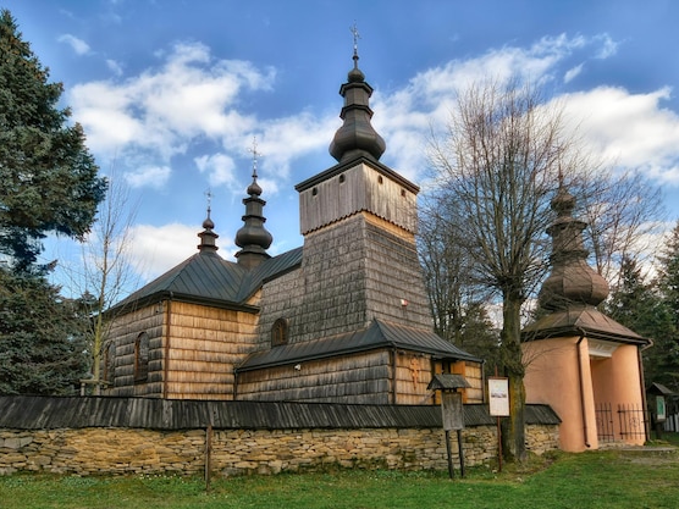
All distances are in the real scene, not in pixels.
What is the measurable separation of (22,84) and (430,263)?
17138 millimetres

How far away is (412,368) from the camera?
16.8m

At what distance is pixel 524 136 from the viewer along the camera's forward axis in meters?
13.8

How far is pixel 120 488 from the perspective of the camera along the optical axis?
876 centimetres

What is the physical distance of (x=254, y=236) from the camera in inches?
1062

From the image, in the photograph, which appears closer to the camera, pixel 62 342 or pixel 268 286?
pixel 62 342

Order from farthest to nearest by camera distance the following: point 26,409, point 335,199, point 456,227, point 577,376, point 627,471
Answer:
point 335,199 > point 577,376 > point 456,227 > point 627,471 > point 26,409

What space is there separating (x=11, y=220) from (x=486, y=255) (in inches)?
518

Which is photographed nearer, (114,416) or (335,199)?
(114,416)

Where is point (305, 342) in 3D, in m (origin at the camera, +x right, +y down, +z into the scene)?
(-1.10, 2.88, 18.97)

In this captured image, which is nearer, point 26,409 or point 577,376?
point 26,409

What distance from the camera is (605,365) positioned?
1910 centimetres

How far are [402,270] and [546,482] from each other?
33.8ft

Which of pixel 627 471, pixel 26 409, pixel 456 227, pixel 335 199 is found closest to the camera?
pixel 26 409

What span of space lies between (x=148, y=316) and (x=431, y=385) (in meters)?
11.1

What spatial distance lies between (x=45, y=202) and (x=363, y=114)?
37.1 feet

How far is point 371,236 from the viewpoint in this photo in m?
19.3

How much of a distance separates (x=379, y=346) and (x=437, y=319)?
11640 millimetres

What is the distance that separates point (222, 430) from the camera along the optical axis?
1012 centimetres

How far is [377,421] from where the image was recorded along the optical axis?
11.9 meters

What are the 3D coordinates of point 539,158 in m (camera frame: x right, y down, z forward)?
(4.69, -2.27, 13.68)

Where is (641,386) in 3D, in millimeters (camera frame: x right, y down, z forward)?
(9789, 4272, 18918)

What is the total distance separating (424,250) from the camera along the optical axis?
24345 millimetres
